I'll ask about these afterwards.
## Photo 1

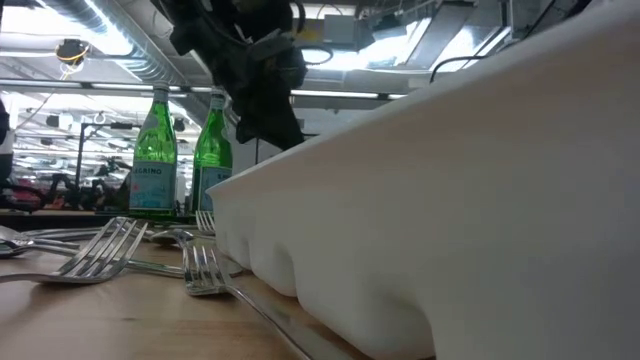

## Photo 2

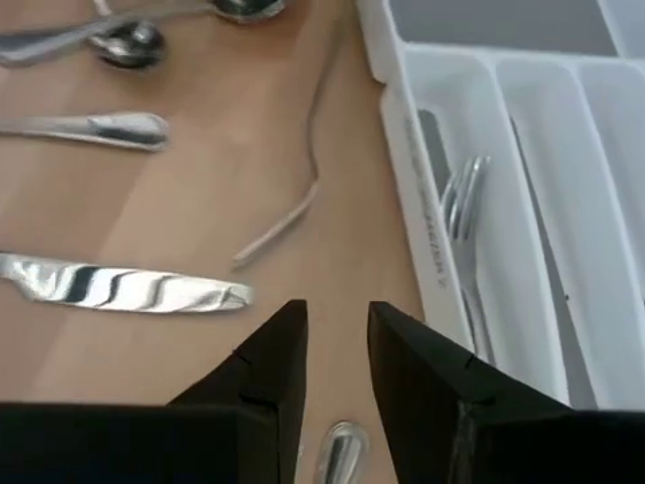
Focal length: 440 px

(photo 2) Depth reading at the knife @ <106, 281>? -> approximately 19.3 cm
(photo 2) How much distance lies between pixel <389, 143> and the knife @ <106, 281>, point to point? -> approximately 17.3 cm
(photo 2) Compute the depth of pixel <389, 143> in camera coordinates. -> approximately 26.3 cm
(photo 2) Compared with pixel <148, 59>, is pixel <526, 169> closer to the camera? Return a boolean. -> false
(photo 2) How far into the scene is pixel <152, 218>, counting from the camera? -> approximately 21.2 cm
